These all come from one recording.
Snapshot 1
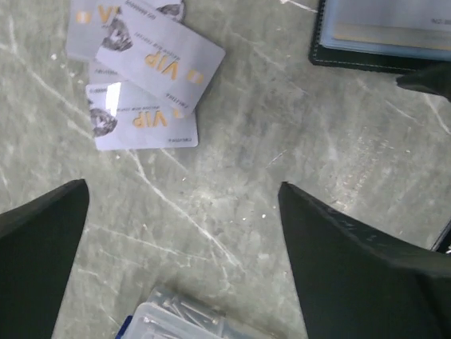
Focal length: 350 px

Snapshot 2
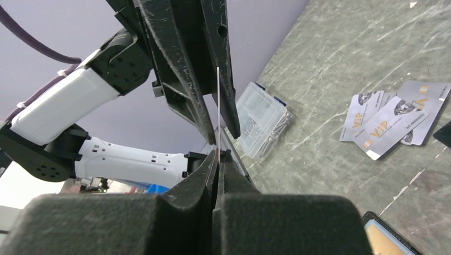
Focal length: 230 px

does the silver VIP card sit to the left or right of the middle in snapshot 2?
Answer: right
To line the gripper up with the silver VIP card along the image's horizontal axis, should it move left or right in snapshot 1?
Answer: left
